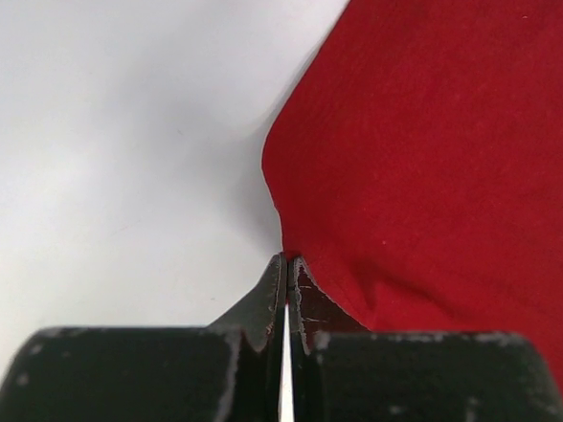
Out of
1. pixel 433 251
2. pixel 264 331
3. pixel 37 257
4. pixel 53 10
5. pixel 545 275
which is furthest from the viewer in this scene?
pixel 545 275

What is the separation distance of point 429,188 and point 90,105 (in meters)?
0.18

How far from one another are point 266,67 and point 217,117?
3.3 cm

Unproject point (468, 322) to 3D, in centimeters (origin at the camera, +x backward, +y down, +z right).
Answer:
(-25.5, 8.0, 13.3)

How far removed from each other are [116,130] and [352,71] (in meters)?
0.12

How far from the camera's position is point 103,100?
164 millimetres

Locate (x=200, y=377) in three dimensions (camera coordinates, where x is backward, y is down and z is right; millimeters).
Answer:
(-30, 14, -7)

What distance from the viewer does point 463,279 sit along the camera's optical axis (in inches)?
9.58

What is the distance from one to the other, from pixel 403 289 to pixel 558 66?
0.524 ft

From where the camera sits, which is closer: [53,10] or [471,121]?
[53,10]

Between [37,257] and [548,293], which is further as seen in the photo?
[548,293]

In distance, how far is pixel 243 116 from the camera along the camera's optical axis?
18.0 centimetres

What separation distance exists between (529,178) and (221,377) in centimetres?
26.2

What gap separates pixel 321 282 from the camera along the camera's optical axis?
21.8 cm

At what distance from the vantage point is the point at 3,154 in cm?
16.0

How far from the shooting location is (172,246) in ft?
0.61

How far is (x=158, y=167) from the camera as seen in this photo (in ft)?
0.58

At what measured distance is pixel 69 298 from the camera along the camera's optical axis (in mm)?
182

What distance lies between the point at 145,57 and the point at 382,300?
19.0 centimetres

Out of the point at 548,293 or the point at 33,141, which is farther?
the point at 548,293

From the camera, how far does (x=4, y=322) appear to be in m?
0.18

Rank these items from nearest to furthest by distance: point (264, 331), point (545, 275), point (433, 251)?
point (264, 331)
point (433, 251)
point (545, 275)

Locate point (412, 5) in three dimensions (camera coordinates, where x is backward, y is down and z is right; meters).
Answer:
(-0.185, -0.104, 0.066)
